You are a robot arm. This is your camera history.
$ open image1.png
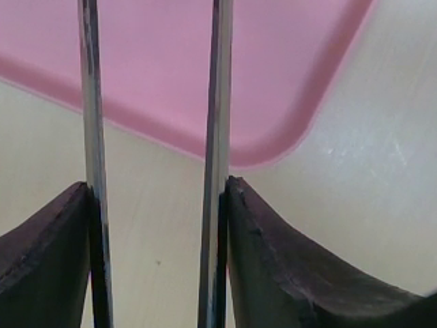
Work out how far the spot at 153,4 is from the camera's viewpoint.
The camera is 22.3cm from the spot at 153,4.
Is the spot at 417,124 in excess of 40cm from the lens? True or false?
False.
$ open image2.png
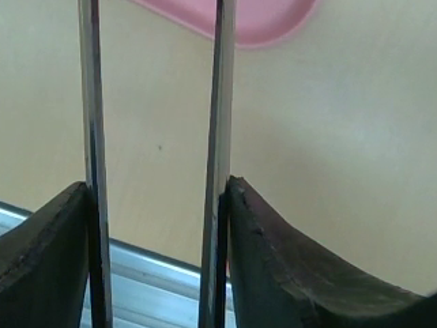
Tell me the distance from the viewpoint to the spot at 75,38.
Somewhere near 25.5cm.
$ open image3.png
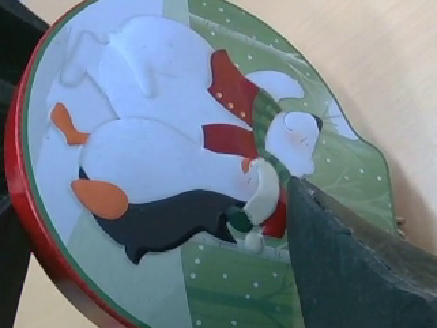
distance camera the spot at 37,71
12.8cm from the camera.
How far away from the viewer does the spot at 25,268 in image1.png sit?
8.5cm or so.
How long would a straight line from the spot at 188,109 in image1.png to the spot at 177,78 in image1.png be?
1.5cm
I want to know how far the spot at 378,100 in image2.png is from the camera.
It's 27.4cm away.
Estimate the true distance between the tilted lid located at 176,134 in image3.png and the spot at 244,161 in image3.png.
Somewhere around 2.2cm.
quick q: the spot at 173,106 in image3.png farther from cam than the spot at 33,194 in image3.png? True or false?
True.
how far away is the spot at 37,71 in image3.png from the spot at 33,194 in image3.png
Straight line: 3.2cm.
